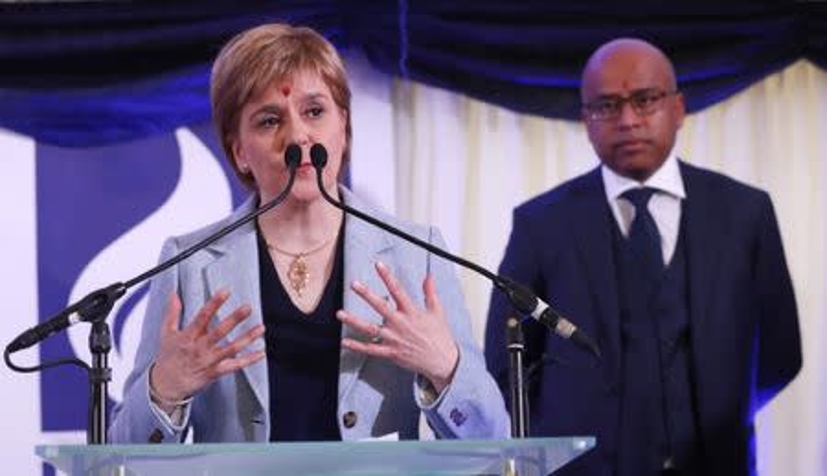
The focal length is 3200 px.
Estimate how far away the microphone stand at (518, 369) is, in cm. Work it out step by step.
Opposite edges: (514, 315), (520, 437)
Real size: about 19.9 cm
Apparent size = sqrt((520 - 514)^2 + (437 - 315)^2) = 122 px
Distance from the camera = focal length * real size / apparent size = 3200 * 19.9 / 122 = 522.0 cm
